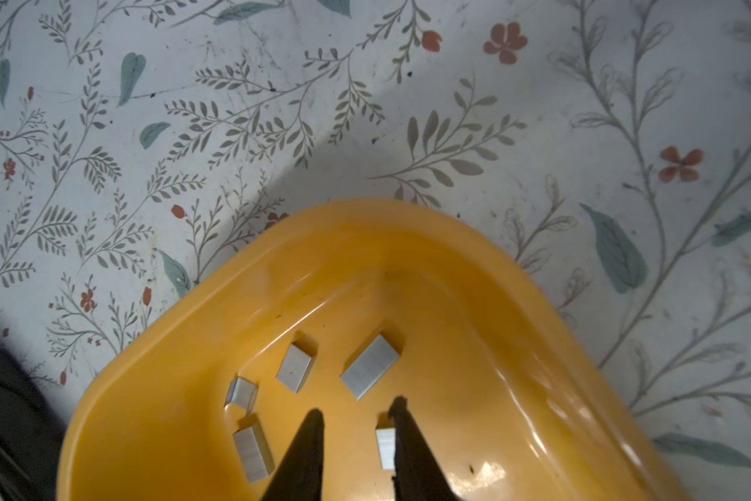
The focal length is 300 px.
The sideways and vertical offset from the gripper's axis to the yellow tray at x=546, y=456 is 2.9 in right and 1.2 in down.
In the pointing direction, the distance still to close between the jaws and the yellow tray is 0.3 in.
